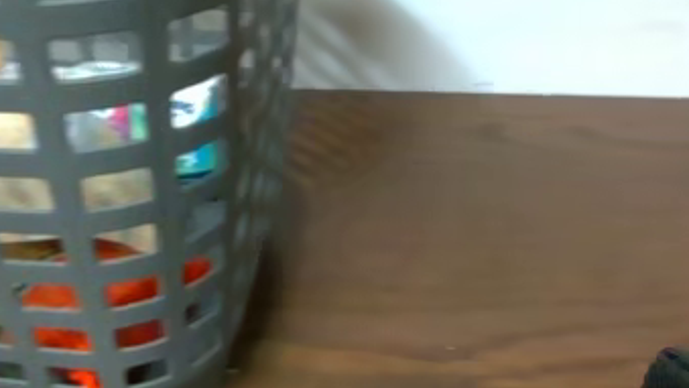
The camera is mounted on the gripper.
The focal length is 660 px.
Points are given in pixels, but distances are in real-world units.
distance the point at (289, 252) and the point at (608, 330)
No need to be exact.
18 cm.
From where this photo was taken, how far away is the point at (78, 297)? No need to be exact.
22 cm.
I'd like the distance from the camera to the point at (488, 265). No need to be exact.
40 cm.
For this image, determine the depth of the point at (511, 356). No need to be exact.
34 cm.
